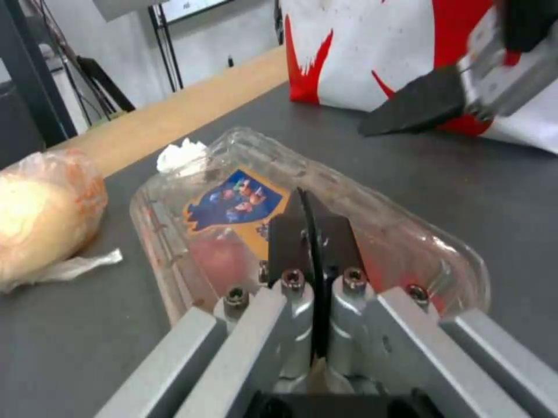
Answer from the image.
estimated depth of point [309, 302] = 9.2 centimeters
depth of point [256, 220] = 20.9 centimeters
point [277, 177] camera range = 25.2 centimeters
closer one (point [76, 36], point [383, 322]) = point [383, 322]
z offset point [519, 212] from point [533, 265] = 2.5 centimeters
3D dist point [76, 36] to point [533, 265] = 277.0 centimeters
